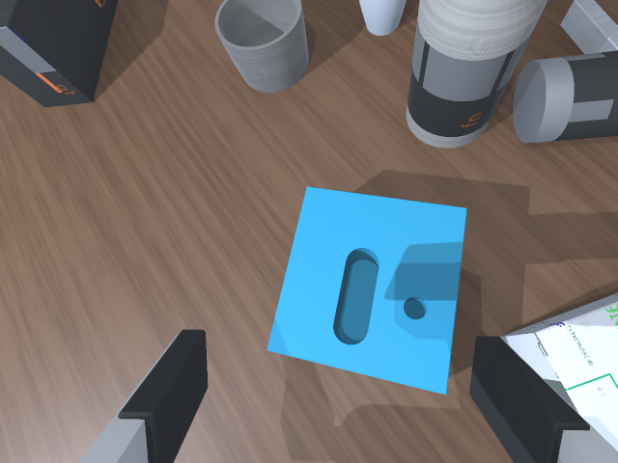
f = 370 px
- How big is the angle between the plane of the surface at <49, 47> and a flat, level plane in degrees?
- 90 deg
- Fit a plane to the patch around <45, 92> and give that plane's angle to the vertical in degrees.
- 0 deg
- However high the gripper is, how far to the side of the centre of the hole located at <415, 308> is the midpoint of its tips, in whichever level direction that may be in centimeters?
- 4.2 centimetres
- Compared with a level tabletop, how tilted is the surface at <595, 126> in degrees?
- 79 deg
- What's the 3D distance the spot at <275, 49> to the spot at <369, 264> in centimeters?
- 17.2 centimetres
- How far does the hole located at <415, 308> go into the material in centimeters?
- 1.3 centimetres
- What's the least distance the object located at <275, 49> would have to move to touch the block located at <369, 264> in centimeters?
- 11.7 centimetres
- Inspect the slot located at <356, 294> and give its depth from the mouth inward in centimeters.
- 2.8 centimetres
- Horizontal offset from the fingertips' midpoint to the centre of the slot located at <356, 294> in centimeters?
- 3.3 centimetres
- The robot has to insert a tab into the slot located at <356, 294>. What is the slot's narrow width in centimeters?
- 1.9 centimetres
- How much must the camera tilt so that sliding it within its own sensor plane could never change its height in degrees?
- 21 deg
